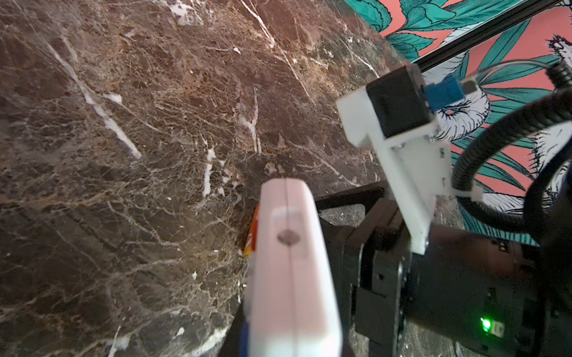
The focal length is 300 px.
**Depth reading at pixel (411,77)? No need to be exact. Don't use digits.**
Six inches.

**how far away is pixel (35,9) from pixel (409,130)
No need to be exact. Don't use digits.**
Nine inches.

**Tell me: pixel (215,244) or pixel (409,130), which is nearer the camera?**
Pixel (409,130).

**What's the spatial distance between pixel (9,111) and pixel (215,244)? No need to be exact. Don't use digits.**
Six inches.

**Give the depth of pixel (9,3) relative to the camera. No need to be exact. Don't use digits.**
Seven inches.

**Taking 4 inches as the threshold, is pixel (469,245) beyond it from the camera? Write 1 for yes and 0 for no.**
1

